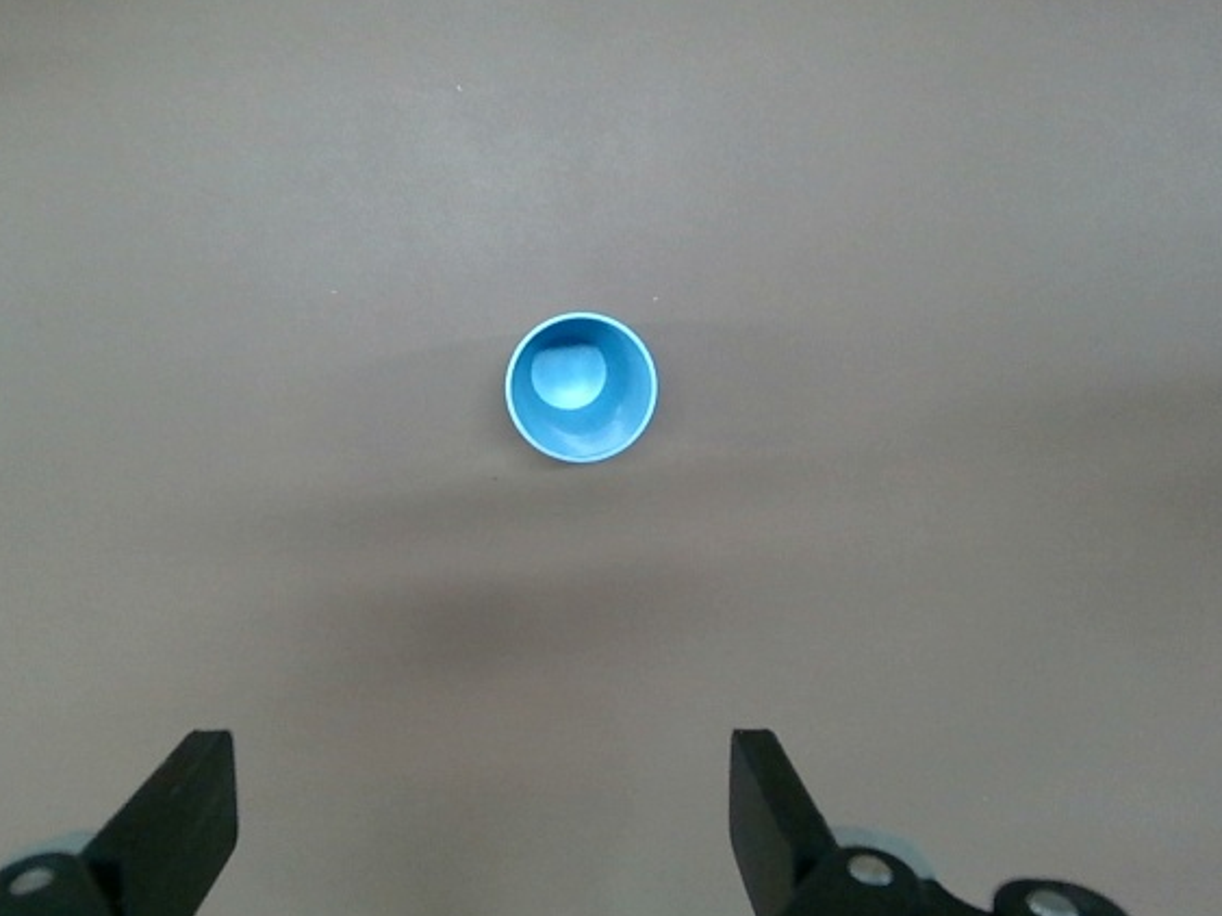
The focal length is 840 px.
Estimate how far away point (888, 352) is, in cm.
54.0
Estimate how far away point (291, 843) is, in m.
0.580
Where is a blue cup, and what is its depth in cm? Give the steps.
Location: (582, 376)
Edges: (581, 313), (581, 463)
Size in pixels = 463 − 313 = 150 px
Real size ≈ 8.6 cm
Distance = focal length × real size / size in pixels = 840 × 8.6 / 150 = 48.2 cm
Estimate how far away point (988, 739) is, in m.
0.588
